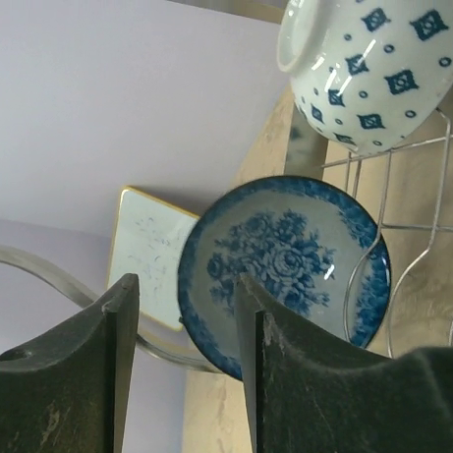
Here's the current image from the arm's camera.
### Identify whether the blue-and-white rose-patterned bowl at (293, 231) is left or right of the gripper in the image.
right

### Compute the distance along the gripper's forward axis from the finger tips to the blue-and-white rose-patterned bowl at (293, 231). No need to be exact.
7 centimetres

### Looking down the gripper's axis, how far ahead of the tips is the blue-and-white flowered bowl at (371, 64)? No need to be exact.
9 centimetres

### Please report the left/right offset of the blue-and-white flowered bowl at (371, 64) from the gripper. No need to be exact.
9 centimetres to the right

